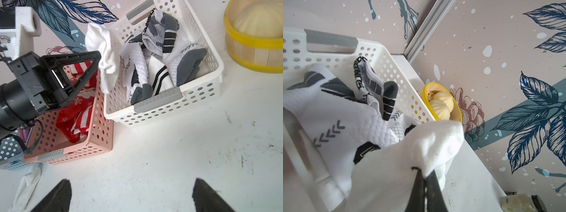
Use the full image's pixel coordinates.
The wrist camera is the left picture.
[INFO] the plain white sock located at (103,59) in-plane end effector correction: left: 4.3 cm; up: 3.3 cm
[INFO] lateral and vertical fingertip move to the yellow-rimmed wooden tub located at (266,42): right: 18.8 cm; up: 5.9 cm
[INFO] the pink basket located at (77,146) approach depth from the gripper tips: 15.4 cm
[INFO] measured depth of the plain white sock located at (103,59): 23.9 cm
[INFO] fingertip-to-white basket located at (196,97) distance: 20.6 cm
[INFO] the pink basket located at (77,146) side-to-side offset from the gripper axis: left: 10.1 cm
[INFO] the yellow-rimmed wooden tub located at (266,42) ahead of fingertips along the gripper's axis: 16.4 cm
